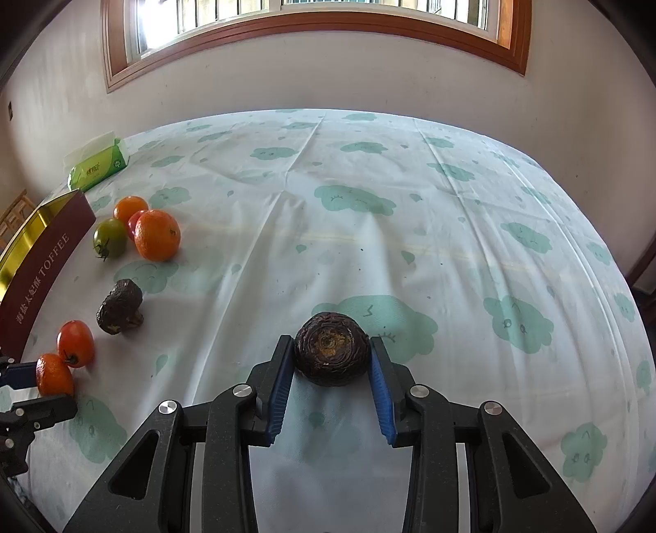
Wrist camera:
In this picture, how far from the camera is the cloud-print cloth @ [451, 246]? 7 in
In this picture, how far from the camera is the point at [340, 160]? 11 in
In this picture, how far from the camera is the point at [522, 215]? 9 in
In this picture, how far from the camera is the point at [286, 222]? 8 in
In this picture, how far from the camera is the point at [272, 243]? 7 in
In this picture, how far from the camera is the point at [224, 379]? 4 in
